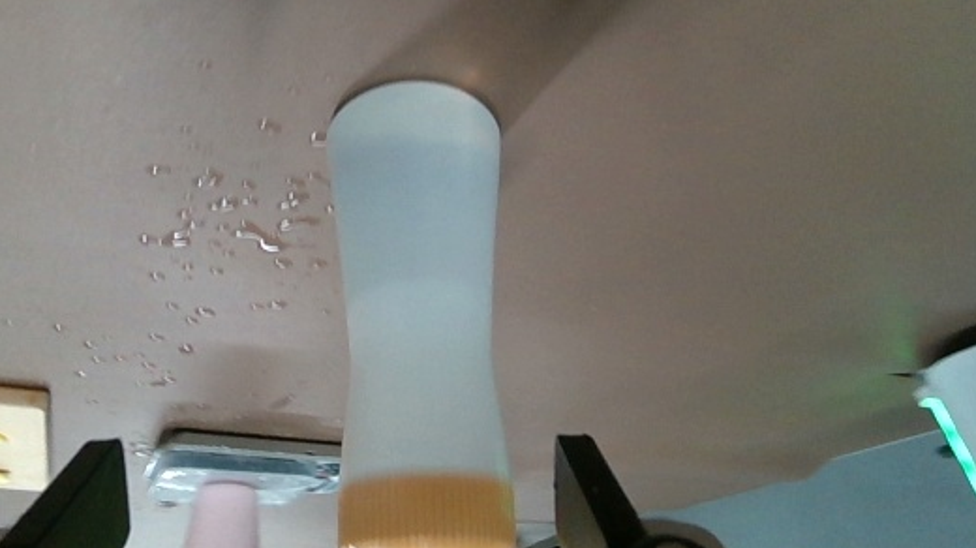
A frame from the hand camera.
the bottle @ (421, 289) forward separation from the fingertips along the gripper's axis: 8 centimetres.
